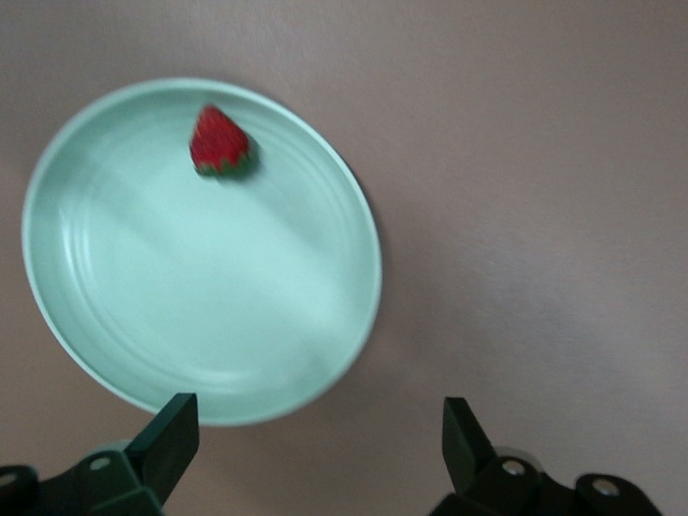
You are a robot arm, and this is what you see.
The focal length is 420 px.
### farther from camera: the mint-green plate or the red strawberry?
The mint-green plate is deeper.

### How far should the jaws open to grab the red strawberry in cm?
Something like 2.8 centimetres.

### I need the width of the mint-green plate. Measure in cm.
Approximately 19.8 centimetres.

